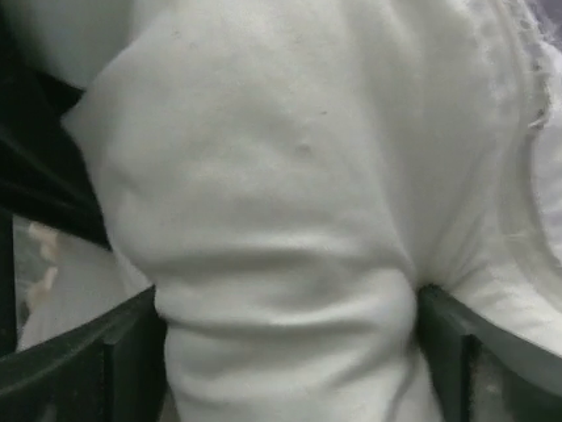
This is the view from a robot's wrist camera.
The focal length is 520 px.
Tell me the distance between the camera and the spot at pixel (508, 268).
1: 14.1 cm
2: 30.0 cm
1: 14.1 cm
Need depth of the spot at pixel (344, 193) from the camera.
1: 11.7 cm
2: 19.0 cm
1: 11.7 cm
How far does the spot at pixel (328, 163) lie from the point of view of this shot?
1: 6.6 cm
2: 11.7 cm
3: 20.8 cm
2: 11.7 cm
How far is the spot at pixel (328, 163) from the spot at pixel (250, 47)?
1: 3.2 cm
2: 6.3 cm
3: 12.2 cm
1: 3.2 cm
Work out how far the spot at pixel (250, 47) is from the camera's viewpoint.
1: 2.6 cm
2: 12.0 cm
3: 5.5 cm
2: 12.0 cm
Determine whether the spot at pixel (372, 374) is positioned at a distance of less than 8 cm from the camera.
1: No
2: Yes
1: No
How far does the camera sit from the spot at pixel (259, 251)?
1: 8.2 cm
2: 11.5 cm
2: 11.5 cm
